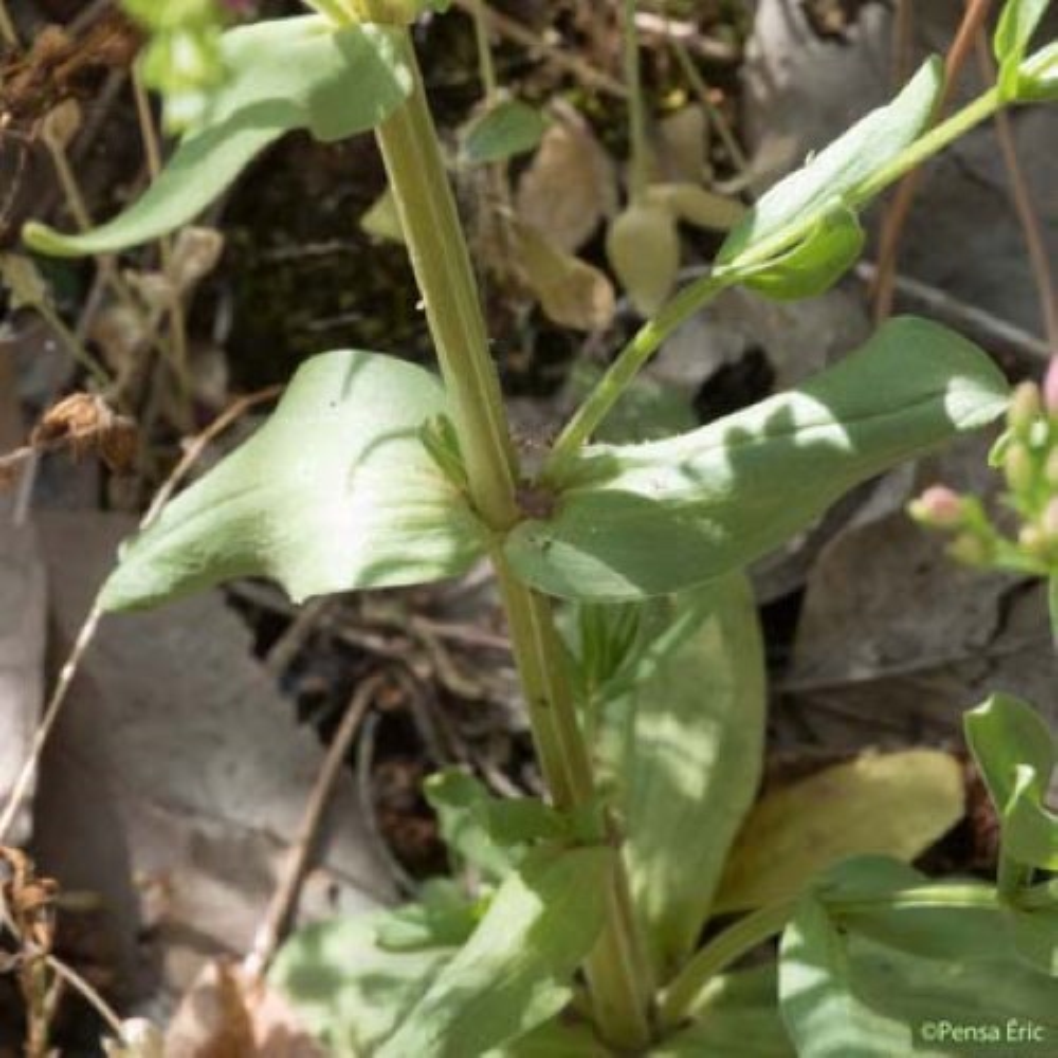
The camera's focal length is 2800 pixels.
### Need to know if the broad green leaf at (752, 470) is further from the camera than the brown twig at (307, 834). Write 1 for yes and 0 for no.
0

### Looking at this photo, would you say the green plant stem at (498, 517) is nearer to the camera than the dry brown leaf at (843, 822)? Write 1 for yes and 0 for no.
1

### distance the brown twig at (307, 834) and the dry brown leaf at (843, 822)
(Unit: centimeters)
Best guess: 3.5 centimeters.

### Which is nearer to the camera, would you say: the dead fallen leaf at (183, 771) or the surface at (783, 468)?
The surface at (783, 468) is in front.

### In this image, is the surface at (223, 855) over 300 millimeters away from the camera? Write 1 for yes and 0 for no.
0

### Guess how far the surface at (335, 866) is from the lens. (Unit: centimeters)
Estimated at 18.6 centimeters.

